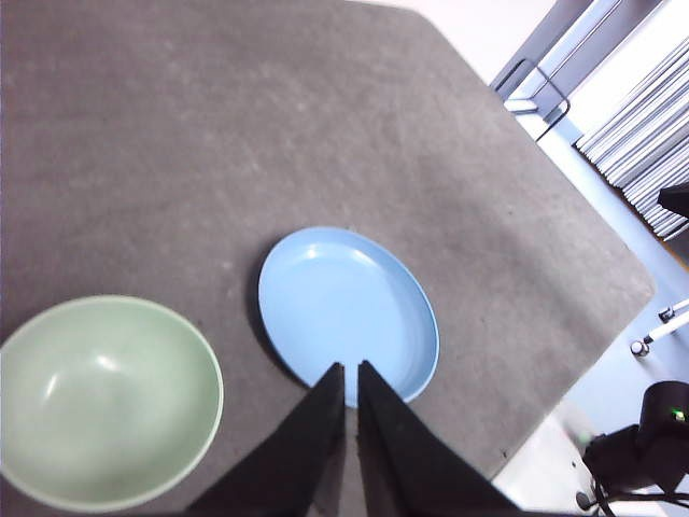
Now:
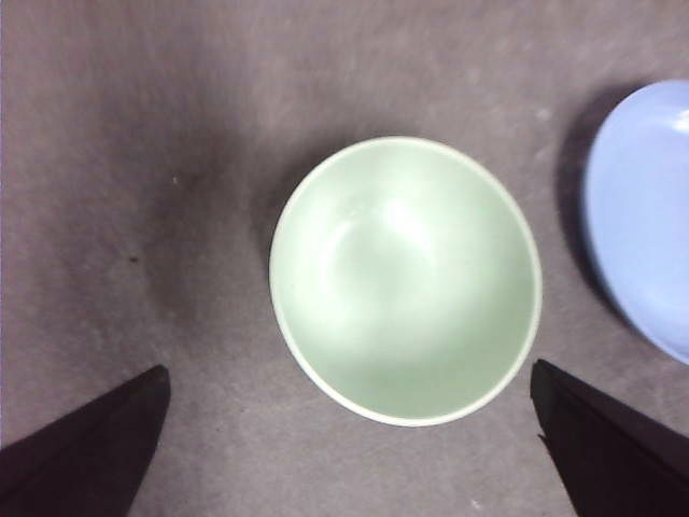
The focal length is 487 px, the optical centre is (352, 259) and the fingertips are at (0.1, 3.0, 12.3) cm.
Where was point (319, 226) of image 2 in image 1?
[30, 383]
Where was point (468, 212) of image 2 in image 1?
[165, 341]
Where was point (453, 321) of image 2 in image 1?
[169, 426]
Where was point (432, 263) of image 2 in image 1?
[144, 389]
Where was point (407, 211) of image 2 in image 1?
[117, 355]
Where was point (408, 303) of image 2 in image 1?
[131, 424]
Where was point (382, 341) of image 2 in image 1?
[114, 459]
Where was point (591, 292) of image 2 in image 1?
[290, 380]
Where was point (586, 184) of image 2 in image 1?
[259, 307]
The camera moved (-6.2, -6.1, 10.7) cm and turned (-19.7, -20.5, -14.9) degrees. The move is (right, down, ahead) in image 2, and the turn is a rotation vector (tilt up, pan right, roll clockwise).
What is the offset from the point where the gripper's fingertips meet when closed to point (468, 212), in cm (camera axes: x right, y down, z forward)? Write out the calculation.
In image 1: (165, 341)
Lens distortion: small
Corrected for the turn = (165, 341) rotated by (19.7, 20.5, 14.9) degrees = (354, 146)
Shift in x = 354 − 468 = -114 px
Pixels from centre = 354 − 352 = 2 px
Depth = (focal length × move right − pixels from centre × move ahead) ÷ shift = (487 × (-6.2) − 2 × 10.7) ÷ (-114) = (-3019.4 − 21.4) ÷ (-114) = -3040.8 ÷ (-114) = 26.7 cm
Right of the camera = (x − centre x) × depth ÷ focal length = (468 − 352) × 26.7 ÷ 487 = 6.4 cm
Down from the camera = (y − centre y) × depth ÷ focal length = (212 − 259) × 26.7 ÷ 487 = -2.6 cm
From the fingertips = (right, down, depth) − fingertips = (6.4, -2.6, 26.7) − (0.1, 3.0, 12.3) = (6.3, -5.6, 14.4) cm
Between the fingers? no
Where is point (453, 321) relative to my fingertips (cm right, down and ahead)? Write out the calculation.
In image 1: (169, 426)
Lens distortion: small
Corrected for the turn = (169, 426) rotated by (19.7, 20.5, 14.9) degrees = (343, 222)
Shift in x = 343 − 453 = -110 px
Pixels from centre = 343 − 352 = -9 px
Depth = (focal length × move right − pixels from centre × move ahead) ÷ shift = (487 × (-6.2) − (-9) × 10.7) ÷ (-110) = (-3019.4 − (-96.3)) ÷ (-110) = -2923.1 ÷ (-110) = 26.6 cm
Right of the camera = (x − centre x) × depth ÷ focal length = (453 − 352) × 26.6 ÷ 487 = 5.5 cm
Down from the camera = (y − centre y) × depth ÷ focal length = (321 − 259) × 26.6 ÷ 487 = 3.4 cm
From the fingertips = (right, down, depth) − fingertips = (5.5, 3.4, 26.6) − (0.1, 3.0, 12.3) = (5.4, 0.4, 14.3) cm
Between the fingers? no
